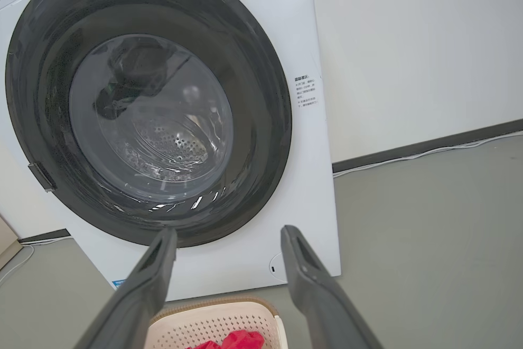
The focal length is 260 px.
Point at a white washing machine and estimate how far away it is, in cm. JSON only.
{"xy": [160, 123], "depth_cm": 50.0}
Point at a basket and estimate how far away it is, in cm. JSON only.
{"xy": [197, 323], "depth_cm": 55.1}
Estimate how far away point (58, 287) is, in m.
0.965
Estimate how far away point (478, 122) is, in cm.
83.1
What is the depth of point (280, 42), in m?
0.371
